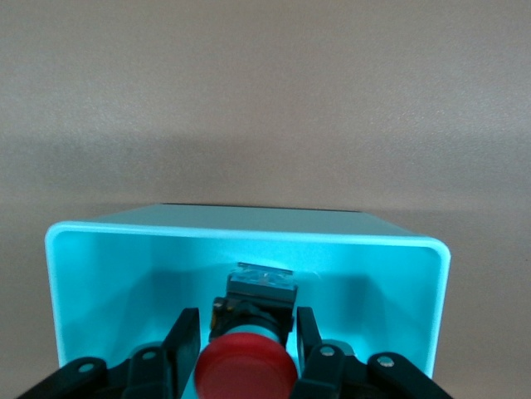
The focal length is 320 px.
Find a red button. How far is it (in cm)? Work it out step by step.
Location: (244, 365)
Edges: (196, 365), (294, 365)
Size in pixels = 294 - 196 = 98 px
Real size: about 3.6 cm
Distance = focal length * real size / size in pixels = 320 * 3.6 / 98 = 11.8 cm
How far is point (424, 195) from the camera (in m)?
0.18
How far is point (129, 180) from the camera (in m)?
0.18
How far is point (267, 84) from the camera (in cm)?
16.7
